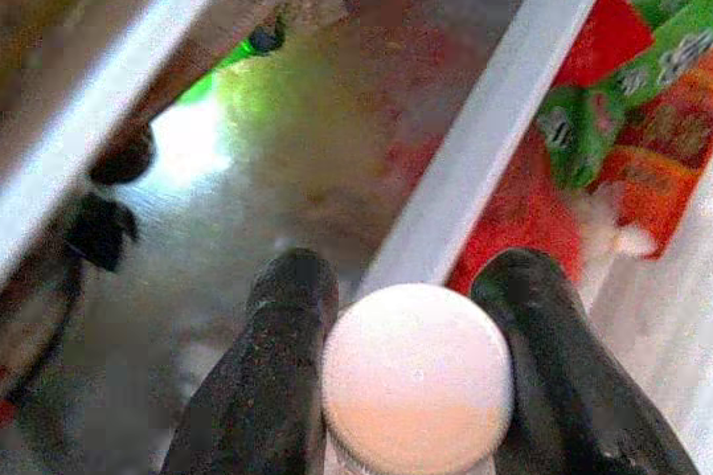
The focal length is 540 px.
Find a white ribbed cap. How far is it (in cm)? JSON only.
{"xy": [417, 377], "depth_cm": 7.4}
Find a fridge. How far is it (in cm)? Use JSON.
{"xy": [237, 193], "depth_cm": 37.8}
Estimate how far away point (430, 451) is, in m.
0.07
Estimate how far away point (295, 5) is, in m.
0.38
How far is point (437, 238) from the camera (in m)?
0.24
